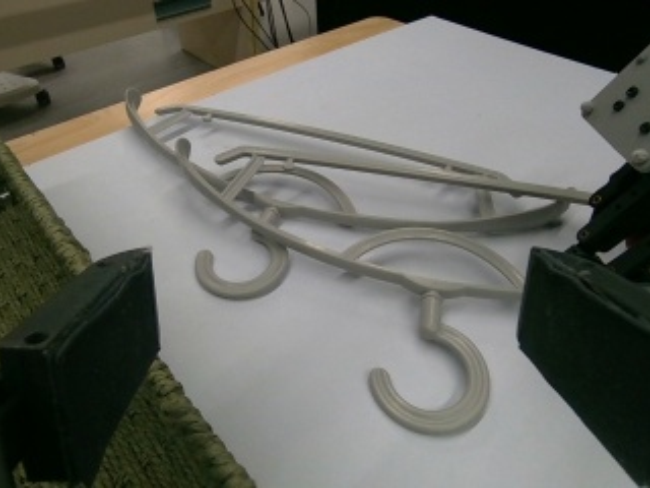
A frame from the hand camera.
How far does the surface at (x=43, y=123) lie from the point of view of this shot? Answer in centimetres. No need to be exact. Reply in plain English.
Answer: The camera's distance to the surface at (x=43, y=123) comes out to 152 centimetres.
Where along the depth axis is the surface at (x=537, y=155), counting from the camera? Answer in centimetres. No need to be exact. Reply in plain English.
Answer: Looking through the camera, the surface at (x=537, y=155) is about 42 centimetres away.
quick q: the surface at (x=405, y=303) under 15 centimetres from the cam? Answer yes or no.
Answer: No.
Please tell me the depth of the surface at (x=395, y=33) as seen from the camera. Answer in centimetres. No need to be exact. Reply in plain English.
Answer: Along the camera's viewing axis, the surface at (x=395, y=33) is 62 centimetres out.
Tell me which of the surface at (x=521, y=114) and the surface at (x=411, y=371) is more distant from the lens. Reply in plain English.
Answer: Between the surface at (x=521, y=114) and the surface at (x=411, y=371), the object deeper in the scene is the surface at (x=521, y=114).
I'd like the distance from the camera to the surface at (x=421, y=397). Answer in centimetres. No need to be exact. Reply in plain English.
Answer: From the viewpoint of this photo, the surface at (x=421, y=397) is 24 centimetres away.
